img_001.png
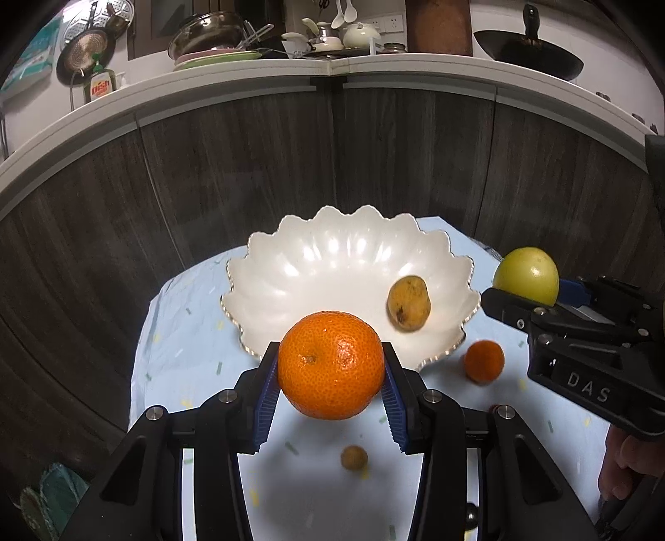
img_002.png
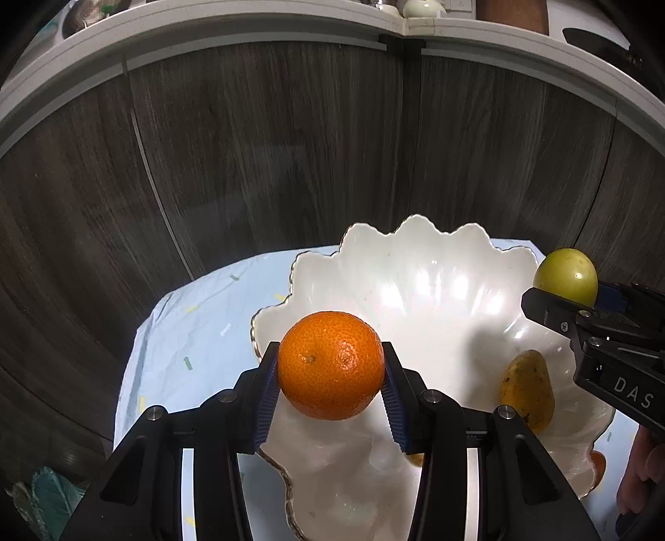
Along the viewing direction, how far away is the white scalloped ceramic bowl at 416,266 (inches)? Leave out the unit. 9.2
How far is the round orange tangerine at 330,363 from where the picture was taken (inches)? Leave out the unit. 3.4
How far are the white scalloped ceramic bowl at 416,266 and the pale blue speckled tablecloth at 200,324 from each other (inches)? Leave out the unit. 8.6
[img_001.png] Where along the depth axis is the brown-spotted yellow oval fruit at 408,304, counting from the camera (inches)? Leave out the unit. 10.2
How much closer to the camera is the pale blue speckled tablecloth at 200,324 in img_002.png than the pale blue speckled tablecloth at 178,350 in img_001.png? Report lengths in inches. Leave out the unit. 1.5
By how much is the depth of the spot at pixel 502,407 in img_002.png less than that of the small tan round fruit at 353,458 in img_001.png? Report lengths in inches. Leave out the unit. 4.2
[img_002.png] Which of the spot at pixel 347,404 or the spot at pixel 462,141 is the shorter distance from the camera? spot at pixel 347,404
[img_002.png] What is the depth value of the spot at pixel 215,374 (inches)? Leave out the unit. 7.6
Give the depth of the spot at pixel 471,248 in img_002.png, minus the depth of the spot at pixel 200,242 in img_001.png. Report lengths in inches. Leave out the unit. -8.6
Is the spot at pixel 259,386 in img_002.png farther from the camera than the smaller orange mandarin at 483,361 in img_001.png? nope
